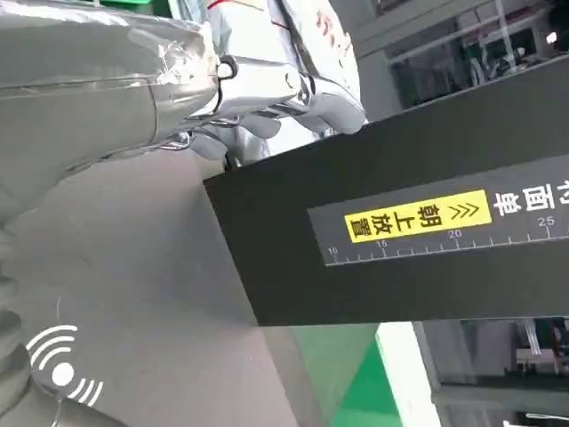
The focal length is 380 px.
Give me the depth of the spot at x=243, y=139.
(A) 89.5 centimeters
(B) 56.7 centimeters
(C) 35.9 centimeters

(C) 35.9 centimeters

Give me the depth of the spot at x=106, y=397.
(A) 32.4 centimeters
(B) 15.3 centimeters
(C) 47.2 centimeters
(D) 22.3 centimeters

(D) 22.3 centimeters

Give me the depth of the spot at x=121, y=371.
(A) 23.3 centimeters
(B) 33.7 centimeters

(A) 23.3 centimeters

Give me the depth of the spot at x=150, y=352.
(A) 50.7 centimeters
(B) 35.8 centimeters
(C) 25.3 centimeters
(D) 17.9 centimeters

(C) 25.3 centimeters

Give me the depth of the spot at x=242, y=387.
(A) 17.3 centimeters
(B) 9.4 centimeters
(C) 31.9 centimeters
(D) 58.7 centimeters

(C) 31.9 centimeters

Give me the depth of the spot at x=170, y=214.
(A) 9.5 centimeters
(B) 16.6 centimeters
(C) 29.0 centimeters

(C) 29.0 centimeters

